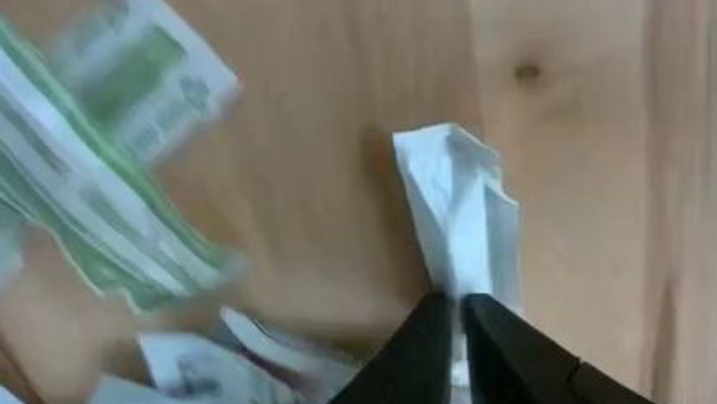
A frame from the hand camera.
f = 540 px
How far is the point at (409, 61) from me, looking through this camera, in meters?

0.090 meters

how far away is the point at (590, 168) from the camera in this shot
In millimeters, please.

102 millimeters

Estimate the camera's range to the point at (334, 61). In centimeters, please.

8.9 centimeters

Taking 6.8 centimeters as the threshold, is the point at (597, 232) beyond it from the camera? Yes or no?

Yes

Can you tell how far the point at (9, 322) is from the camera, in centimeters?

10.1 centimeters

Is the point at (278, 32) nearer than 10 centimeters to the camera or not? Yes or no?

Yes

